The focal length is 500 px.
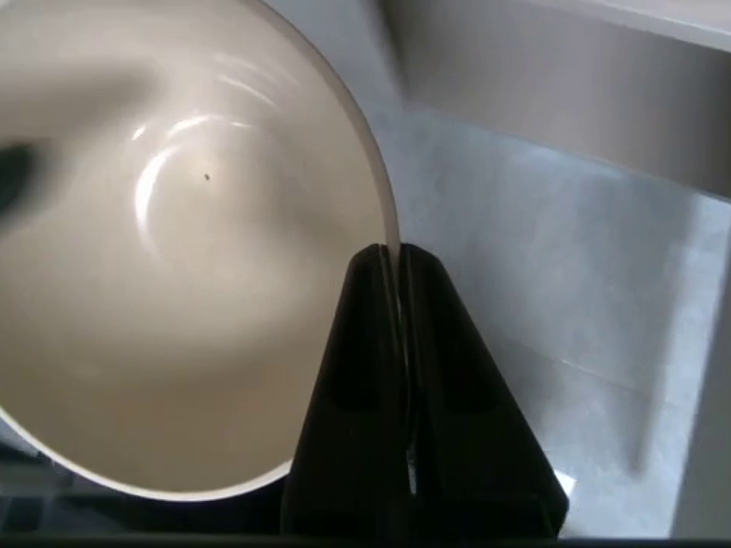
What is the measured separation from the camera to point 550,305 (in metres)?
0.691

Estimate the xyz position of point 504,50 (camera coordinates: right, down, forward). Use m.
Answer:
(0.158, -0.253, 0.566)

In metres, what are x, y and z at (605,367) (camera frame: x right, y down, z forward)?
(0.327, 0.128, 0.682)

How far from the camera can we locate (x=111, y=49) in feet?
0.502

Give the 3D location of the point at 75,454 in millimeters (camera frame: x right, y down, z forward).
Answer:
(-95, 59, 160)

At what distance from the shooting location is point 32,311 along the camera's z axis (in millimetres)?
177

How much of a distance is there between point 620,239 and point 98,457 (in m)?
0.669

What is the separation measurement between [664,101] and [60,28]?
0.579 m

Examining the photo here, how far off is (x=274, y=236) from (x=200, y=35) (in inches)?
2.70

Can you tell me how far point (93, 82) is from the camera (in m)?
0.161

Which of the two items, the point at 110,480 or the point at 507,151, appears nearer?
the point at 110,480

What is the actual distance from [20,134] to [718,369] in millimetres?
616

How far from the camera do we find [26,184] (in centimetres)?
16.6

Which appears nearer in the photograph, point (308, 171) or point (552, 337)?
point (308, 171)

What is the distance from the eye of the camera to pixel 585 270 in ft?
2.224

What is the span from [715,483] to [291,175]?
53.8 centimetres

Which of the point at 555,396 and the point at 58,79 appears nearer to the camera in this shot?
the point at 58,79

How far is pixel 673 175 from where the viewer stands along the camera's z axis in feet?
1.789

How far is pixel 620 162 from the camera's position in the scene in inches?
22.01

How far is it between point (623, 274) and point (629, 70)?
262 millimetres

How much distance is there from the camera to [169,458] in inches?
6.43
